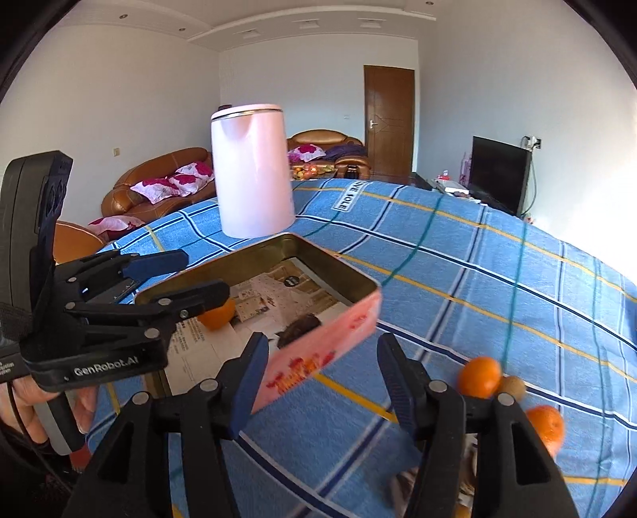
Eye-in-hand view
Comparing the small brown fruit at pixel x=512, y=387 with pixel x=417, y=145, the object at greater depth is pixel x=417, y=145.
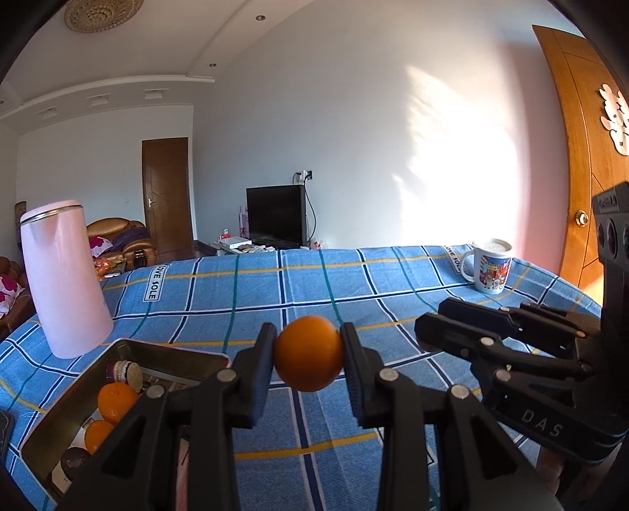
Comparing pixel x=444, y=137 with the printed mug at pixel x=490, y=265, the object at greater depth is pixel x=444, y=137.
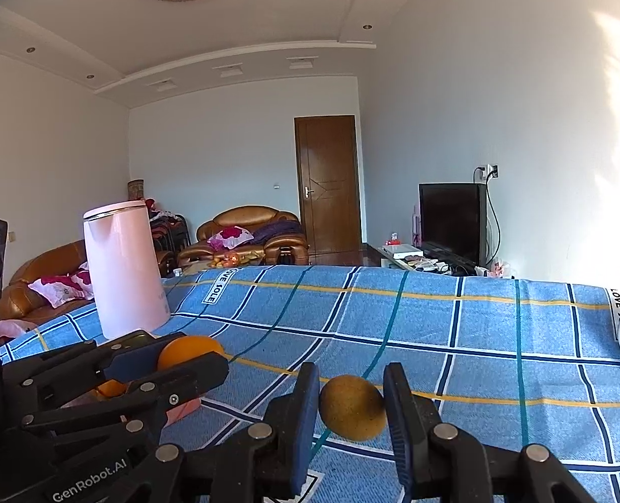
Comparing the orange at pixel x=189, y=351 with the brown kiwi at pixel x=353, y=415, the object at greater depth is the orange.
